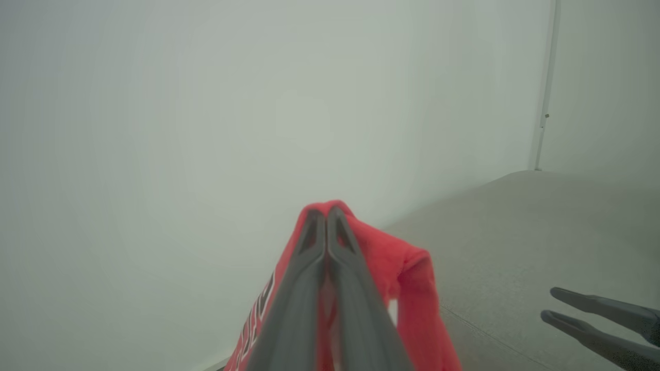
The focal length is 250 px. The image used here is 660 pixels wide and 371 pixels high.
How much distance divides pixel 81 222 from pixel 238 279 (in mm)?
347

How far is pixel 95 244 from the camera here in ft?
1.48

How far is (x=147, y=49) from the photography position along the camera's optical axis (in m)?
0.42

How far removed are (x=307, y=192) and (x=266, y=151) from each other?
16.5cm

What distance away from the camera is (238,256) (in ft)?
2.06

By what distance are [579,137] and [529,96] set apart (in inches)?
14.10

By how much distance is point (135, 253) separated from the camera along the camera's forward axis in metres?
0.49

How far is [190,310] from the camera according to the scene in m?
0.59

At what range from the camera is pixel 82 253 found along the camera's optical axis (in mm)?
441

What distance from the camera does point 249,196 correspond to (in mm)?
605

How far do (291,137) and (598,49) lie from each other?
1.27m

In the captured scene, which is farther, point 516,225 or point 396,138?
point 396,138

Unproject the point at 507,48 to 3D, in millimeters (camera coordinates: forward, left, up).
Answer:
(1039, -750, 641)

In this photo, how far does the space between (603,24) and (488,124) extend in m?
0.53

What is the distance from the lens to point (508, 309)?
403 mm

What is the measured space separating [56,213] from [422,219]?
82.1cm

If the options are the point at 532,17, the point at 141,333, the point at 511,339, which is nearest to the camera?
the point at 511,339

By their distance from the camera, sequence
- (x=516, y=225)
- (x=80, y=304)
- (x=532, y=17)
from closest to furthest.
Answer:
(x=80, y=304) < (x=516, y=225) < (x=532, y=17)

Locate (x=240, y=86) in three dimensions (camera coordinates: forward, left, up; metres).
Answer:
(0.529, 0.197, 0.236)

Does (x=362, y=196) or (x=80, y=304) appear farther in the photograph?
(x=362, y=196)

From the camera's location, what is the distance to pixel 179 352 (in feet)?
1.97

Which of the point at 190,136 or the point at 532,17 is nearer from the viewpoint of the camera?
the point at 190,136

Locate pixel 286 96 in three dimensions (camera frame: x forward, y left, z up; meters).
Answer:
(0.591, 0.109, 0.240)
